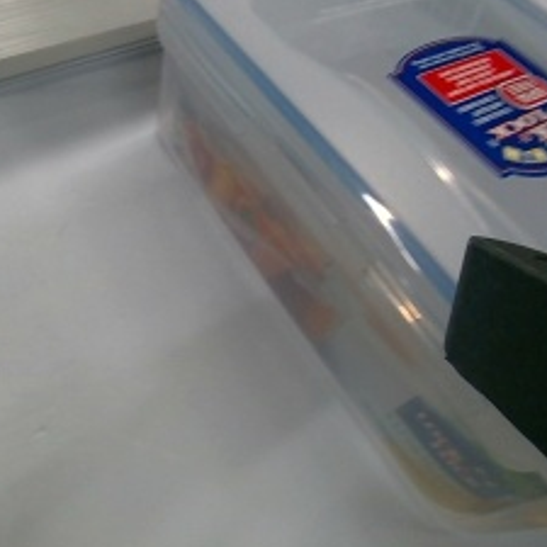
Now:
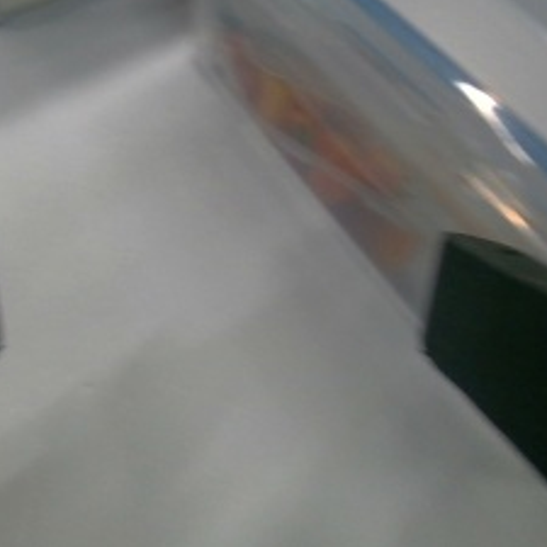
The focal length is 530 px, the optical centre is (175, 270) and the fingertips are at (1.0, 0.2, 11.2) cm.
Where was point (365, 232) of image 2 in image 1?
[296, 304]
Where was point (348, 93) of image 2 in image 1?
[281, 189]
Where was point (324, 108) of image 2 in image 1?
[262, 197]
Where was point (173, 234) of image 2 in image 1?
[128, 293]
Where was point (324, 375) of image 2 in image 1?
[255, 431]
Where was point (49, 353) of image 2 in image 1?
[9, 396]
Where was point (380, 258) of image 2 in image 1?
[308, 329]
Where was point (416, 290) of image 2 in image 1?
[340, 361]
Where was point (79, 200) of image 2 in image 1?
[44, 256]
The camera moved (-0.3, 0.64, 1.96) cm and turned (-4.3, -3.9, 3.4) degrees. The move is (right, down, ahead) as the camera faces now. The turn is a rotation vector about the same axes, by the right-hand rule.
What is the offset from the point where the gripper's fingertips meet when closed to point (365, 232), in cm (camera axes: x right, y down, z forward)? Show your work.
Same point in image 1: (296, 304)
Lens distortion: small
Corrected for the turn = (296, 304) rotated by (4.3, 3.9, -3.4) degrees = (335, 256)
Shift in x = 335 - 365 = -30 px
Pixels from centre = 335 - 175 = 160 px
Depth = (focal length * move right - pixels from centre * move ahead) / shift = (530 * (-0.3) - 160 * 1.96) / (-30) = (-159 - 313.6) / (-30) = -472.6 / (-30) = 15.8 cm
Right of the camera = (x - centre x) * depth / focal length = (365 - 175) * 15.8 / 530 = 5.7 cm
Down from the camera = (y - centre y) * depth / focal length = (232 - 270) * 15.8 / 530 = -1.1 cm
Offset = (right, down, depth) - fingertips = (5.7, -1.1, 15.8) - (1.0, 0.2, 11.2) = (4.7, -1.3, 4.6) cm
Is that point where the fingertips would close? no
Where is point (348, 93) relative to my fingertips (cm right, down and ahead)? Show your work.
Same point in image 1: (281, 189)
Lens distortion: small
Corrected for the turn = (281, 189) rotated by (4.3, 3.9, -3.4) degrees = (315, 139)
Shift in y = 139 - 93 = 46 px
Pixels from centre = 139 - 270 = -131 px
Depth = (focal length * move down - pixels from centre * move ahead) / shift = (530 * 0.64 - (-131) * 1.96) / 46 = (339.2 - (-256.76)) / 46 = 595.96 / 46 = 13.0 cm
Right of the camera = (x - centre x) * depth / focal length = (348 - 175) * 13.0 / 530 = 4.2 cm
Down from the camera = (y - centre y) * depth / focal length = (93 - 270) * 13.0 / 530 = -4.3 cm
Offset = (right, down, depth) - fingertips = (4.2, -4.3, 13.0) - (1.0, 0.2, 11.2) = (3.2, -4.5, 1.8) cm
Is that point where the fingertips would close? no
